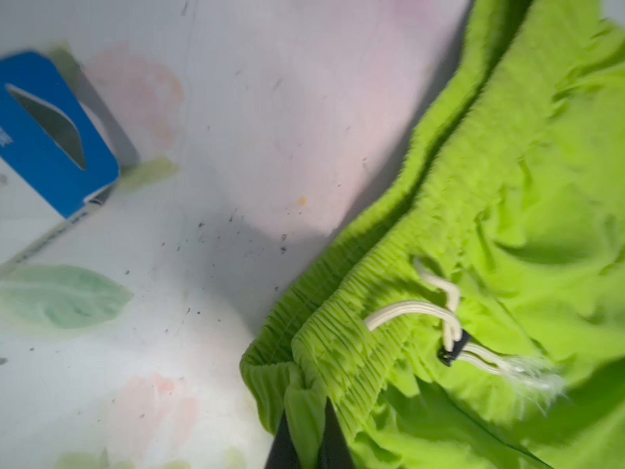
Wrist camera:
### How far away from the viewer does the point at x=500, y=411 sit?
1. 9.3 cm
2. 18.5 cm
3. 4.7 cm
2

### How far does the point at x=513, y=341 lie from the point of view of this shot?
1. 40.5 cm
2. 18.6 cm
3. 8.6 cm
2

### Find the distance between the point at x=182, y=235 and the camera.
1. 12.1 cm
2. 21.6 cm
1

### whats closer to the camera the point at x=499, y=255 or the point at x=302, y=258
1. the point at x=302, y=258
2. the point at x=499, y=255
1

